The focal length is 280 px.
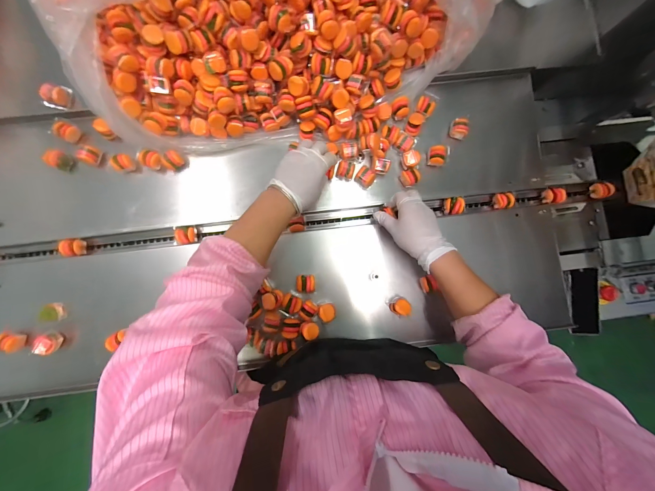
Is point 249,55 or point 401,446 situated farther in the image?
point 249,55

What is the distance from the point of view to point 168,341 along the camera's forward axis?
299 millimetres

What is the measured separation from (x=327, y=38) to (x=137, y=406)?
1.781 feet

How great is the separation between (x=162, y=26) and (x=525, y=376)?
0.712 metres

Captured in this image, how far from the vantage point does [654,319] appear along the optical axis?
129.9 cm

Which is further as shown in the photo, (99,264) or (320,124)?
(99,264)

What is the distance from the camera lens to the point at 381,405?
0.858 ft

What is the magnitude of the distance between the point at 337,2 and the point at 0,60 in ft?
2.161

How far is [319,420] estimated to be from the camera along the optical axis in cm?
26.1

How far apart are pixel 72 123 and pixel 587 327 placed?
1.186m

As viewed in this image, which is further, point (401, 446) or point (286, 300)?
point (286, 300)

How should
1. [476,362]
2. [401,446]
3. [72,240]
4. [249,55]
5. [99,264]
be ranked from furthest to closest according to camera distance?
[99,264] → [72,240] → [249,55] → [476,362] → [401,446]

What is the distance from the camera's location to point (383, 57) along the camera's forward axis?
0.465 metres

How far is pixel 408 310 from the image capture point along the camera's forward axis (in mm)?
494

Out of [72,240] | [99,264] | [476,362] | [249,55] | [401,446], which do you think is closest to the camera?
[401,446]

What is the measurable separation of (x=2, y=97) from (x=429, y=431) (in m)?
0.934

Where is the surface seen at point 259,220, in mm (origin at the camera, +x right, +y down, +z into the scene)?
(-91, -33, 380)

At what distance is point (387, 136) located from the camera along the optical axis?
52.5 cm

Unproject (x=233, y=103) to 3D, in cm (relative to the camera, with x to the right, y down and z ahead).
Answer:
(-15.7, -23.7, 47.0)

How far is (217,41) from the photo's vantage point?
449 millimetres

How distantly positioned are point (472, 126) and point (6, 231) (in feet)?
4.394

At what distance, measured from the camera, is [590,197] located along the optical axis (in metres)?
0.574

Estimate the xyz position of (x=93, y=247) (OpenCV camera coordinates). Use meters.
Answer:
(-0.449, 0.004, 0.541)
